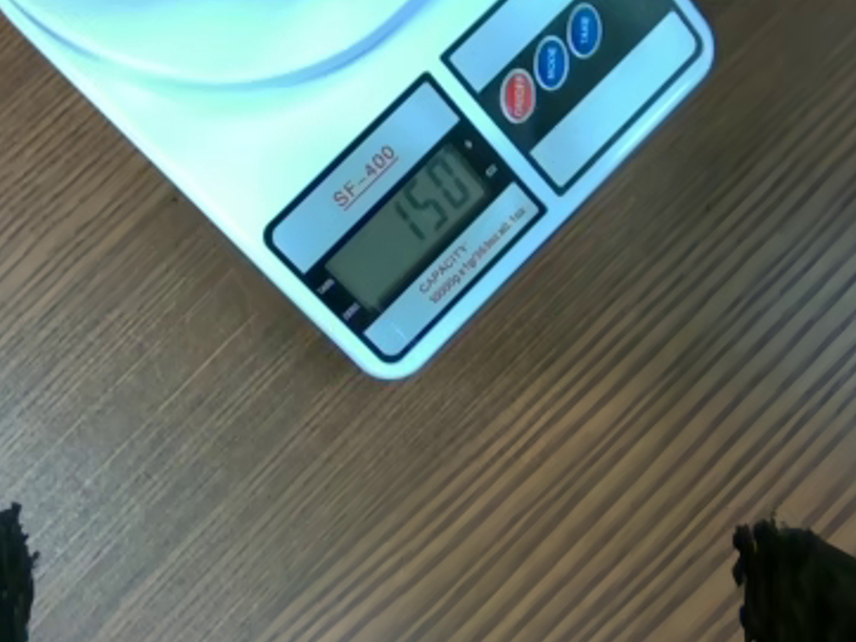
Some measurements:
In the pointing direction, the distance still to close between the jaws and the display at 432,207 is 14.4 centimetres.
